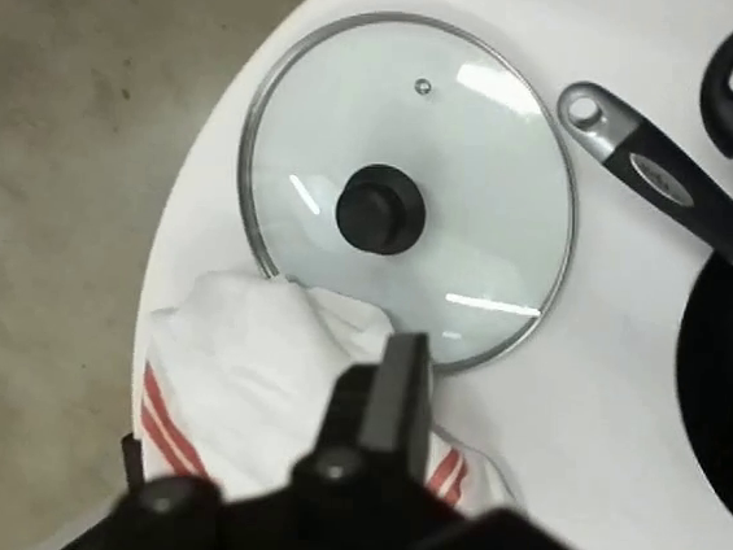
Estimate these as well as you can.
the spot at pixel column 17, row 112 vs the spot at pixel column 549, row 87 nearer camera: the spot at pixel column 549, row 87
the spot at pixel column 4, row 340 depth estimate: 2085 mm
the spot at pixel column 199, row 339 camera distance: 700 mm
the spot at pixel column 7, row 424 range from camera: 2157 mm
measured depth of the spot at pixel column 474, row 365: 659 mm
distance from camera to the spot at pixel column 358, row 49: 637 mm
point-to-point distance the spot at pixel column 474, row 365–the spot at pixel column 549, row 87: 199 mm
